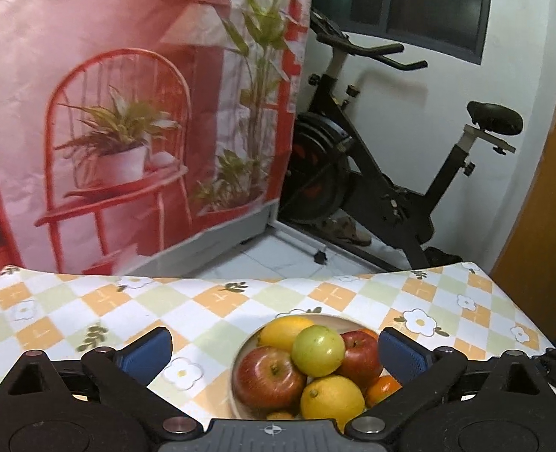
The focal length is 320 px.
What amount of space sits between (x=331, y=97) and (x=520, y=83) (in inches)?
32.18

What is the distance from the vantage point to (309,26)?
105.0cm

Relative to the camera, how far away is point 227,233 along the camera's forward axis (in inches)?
46.74

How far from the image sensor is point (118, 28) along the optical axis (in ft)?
1.774

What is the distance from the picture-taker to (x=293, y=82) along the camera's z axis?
111.4 centimetres

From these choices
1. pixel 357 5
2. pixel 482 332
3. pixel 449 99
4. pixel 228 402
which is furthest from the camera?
pixel 357 5

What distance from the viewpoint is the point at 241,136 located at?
1035 mm

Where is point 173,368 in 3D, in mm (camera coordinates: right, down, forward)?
(-112, 150, 304)

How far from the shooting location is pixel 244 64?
0.901m

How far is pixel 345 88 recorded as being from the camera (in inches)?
47.08

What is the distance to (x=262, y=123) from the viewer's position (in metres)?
1.086

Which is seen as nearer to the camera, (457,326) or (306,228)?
(457,326)

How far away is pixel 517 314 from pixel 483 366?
53.0 centimetres

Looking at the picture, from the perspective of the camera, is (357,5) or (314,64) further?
(357,5)

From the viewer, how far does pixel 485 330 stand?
0.403m

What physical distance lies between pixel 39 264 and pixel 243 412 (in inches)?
25.10

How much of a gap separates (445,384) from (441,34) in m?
1.567

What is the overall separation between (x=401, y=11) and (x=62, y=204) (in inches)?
62.22

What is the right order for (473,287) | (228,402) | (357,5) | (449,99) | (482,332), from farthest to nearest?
(357,5)
(449,99)
(473,287)
(482,332)
(228,402)

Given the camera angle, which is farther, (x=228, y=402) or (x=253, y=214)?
(x=253, y=214)

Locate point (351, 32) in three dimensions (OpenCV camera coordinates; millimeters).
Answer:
(363, -969, 1357)

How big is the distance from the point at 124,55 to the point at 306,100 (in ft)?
2.823

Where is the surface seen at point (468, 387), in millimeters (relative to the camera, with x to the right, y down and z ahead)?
(59, 48, 76)
